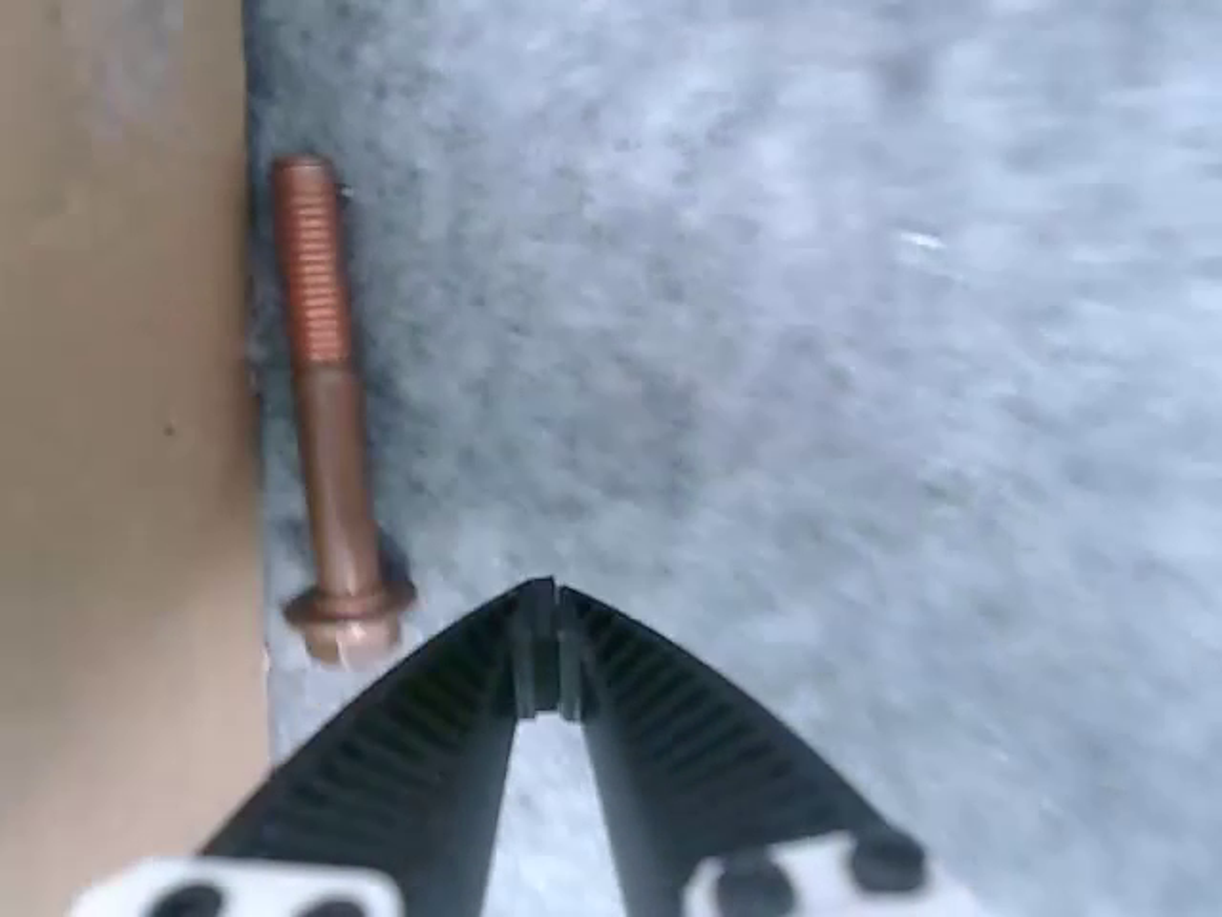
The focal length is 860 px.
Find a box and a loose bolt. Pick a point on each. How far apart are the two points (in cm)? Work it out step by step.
Box: pixel (117, 476), depth ≈ 10.3 cm
Loose bolt: pixel (325, 411), depth ≈ 12.8 cm
Gap in the image plane ≈ 1.9 cm
Depth gap = 12.8 − 10.3 = 2.5 cm
Distance = √(gap in the image plane² + depth gap²) = √(1.9² + 2.5²) = 3.1 cm
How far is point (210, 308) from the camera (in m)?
0.117
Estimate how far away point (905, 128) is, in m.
0.114
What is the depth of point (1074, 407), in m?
0.125
